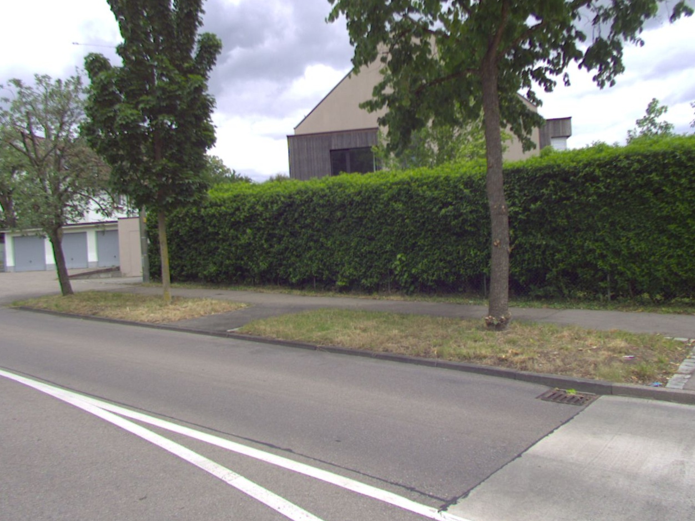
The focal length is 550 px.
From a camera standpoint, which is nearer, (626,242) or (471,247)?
(626,242)

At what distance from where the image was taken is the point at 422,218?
12.6 metres

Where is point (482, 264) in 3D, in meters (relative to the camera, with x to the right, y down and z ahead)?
(2.87, 0.09, 11.84)

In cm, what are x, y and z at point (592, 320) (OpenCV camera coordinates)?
(392, 93, 888)

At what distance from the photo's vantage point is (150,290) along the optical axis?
59.6 feet

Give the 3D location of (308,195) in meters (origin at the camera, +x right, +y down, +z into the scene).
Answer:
(-1.03, -1.72, 14.83)

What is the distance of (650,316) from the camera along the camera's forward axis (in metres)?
9.11

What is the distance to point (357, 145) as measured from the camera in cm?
2616

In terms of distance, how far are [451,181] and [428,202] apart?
709mm

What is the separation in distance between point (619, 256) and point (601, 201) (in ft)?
3.39

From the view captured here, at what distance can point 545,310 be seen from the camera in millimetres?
10146

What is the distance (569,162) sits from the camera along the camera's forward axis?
1050 cm

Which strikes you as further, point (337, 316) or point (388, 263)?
point (388, 263)

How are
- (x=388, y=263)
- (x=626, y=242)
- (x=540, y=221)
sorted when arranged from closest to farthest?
(x=626, y=242) < (x=540, y=221) < (x=388, y=263)

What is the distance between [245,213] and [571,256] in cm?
947

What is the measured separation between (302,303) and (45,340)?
17.2 feet

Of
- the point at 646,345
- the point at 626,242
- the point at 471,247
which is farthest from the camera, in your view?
the point at 471,247

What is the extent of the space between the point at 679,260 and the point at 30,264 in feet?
113

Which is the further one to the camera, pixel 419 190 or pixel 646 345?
pixel 419 190

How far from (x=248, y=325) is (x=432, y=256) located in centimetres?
485

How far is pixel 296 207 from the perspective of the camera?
49.3 feet

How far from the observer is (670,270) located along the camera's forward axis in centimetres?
967

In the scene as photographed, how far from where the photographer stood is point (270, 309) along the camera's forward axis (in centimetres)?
1215
